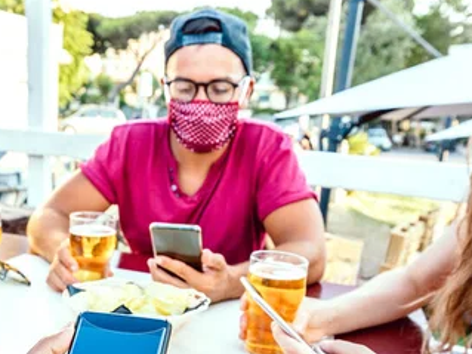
estimated depth of the blue baseball cap seen at (x=210, y=34) = 1.2 m
range to pixel (x=88, y=261) = 1.0 m
Distance (pixel (x=185, y=33), pixel (x=238, y=209)) = 0.4 m
